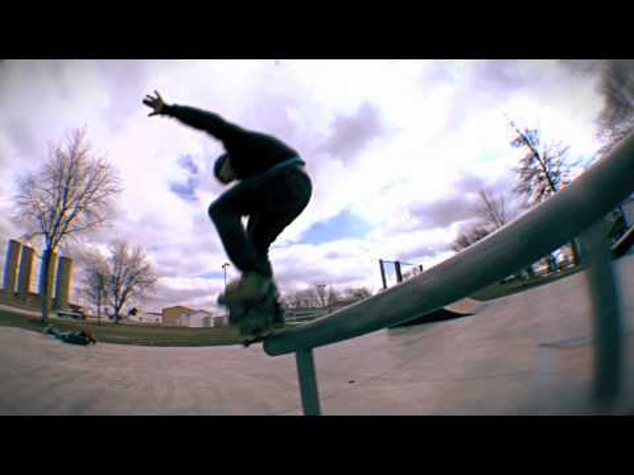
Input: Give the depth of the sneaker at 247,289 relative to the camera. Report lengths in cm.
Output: 168.0 centimetres or so.
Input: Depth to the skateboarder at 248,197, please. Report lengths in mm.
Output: Its depth is about 1716 millimetres.
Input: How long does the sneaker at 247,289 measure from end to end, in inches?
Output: My estimate is 13.1 inches.
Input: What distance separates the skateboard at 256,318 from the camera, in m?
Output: Roughly 1.791 metres.
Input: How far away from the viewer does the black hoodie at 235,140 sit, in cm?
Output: It's 181.1 centimetres away.
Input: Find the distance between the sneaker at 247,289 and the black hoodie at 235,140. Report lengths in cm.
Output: It comes to 95.3 centimetres.
